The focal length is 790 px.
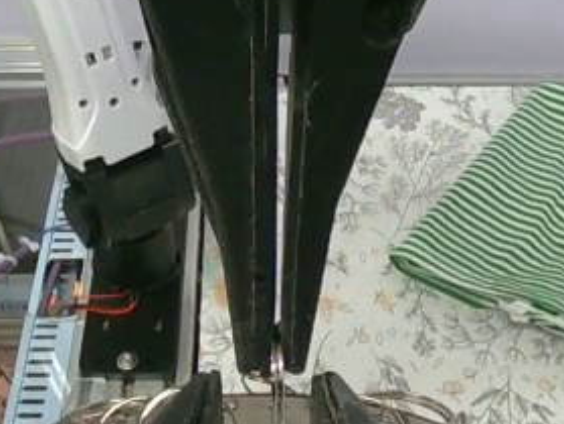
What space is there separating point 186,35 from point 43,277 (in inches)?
21.11

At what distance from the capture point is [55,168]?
2.344 feet

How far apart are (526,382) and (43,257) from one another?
1.272ft

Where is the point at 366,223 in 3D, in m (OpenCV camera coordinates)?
(0.071, 0.010, 0.672)

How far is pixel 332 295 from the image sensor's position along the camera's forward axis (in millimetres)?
617

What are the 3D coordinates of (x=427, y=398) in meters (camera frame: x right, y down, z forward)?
(0.100, 0.129, 0.535)

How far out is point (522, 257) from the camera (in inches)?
24.73

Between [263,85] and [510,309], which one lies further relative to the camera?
[510,309]

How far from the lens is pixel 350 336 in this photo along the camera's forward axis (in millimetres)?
593

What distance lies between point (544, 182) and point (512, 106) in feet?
0.381

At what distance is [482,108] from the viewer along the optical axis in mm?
773

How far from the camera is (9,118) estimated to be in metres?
0.771

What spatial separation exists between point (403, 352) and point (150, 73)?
0.269 meters

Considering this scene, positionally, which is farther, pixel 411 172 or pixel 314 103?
pixel 411 172

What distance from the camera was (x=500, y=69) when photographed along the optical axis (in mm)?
871

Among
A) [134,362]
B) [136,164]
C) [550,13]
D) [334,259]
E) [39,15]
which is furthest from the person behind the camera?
[550,13]

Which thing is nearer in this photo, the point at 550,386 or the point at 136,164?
the point at 136,164

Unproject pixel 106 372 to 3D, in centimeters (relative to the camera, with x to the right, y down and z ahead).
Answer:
(-12.6, 11.5, 55.8)

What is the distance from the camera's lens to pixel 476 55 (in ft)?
2.808

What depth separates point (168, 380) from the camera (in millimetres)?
561

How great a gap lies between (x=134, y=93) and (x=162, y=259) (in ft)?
0.484

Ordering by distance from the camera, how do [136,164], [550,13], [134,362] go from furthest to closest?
1. [550,13]
2. [134,362]
3. [136,164]

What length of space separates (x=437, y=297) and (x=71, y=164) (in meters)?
0.295
